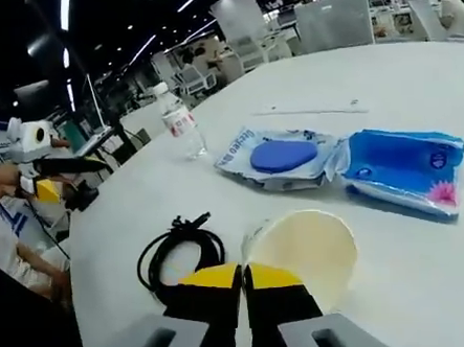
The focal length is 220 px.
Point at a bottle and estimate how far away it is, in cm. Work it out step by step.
Location: (176, 118)
Opposite edges: (166, 127), (190, 113)
Size in the image = √((190 − 166)² + (127 − 113)²) = 28 px
True size ≈ 6.0 cm
Distance from the camera = focal length × true size / size in the image = 220 × 6.0 / 28 = 47.1 cm
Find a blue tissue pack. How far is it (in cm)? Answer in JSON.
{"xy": [414, 170], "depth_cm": 18.4}
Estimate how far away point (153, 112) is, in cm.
231.6
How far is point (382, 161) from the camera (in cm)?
21.1
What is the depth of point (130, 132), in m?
2.19
